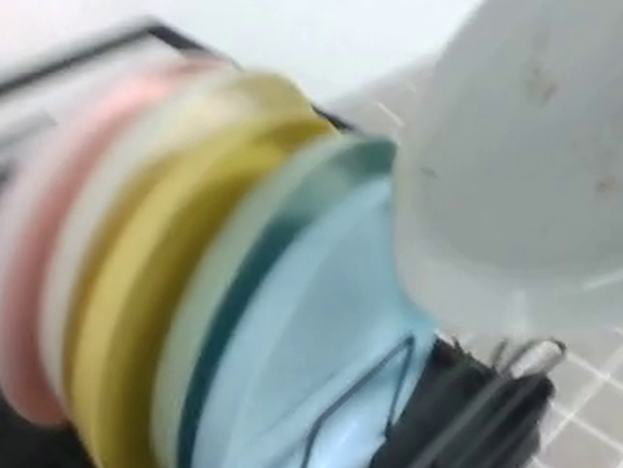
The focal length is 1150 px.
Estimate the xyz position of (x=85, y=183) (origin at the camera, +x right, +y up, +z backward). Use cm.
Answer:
(-8.8, 2.0, -45.0)

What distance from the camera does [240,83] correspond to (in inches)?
19.33

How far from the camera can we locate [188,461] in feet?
1.431

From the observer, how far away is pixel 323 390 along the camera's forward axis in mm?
470

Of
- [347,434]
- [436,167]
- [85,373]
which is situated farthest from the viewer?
[347,434]

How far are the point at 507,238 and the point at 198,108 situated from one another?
154 millimetres

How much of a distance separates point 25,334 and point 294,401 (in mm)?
112

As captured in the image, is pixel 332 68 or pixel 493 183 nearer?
pixel 493 183

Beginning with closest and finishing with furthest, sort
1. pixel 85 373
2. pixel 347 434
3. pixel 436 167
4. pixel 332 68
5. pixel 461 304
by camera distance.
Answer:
pixel 436 167
pixel 461 304
pixel 85 373
pixel 347 434
pixel 332 68

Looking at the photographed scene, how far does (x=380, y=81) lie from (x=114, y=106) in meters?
0.443

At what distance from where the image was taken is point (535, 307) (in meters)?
0.396

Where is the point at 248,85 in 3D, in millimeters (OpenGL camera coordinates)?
(-27, 64, -493)

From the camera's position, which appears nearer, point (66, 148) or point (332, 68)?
point (66, 148)

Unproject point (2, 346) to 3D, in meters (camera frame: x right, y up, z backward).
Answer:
(-0.125, -0.045, -0.470)

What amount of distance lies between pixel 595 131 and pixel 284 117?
160 mm

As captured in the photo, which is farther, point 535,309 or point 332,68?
point 332,68

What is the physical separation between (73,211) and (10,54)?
161 millimetres

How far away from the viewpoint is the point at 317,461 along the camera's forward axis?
1.626 feet

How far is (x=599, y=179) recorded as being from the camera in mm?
370

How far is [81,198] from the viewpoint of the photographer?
447 mm

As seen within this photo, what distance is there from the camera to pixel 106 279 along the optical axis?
435 mm

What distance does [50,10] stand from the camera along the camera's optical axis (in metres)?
0.581
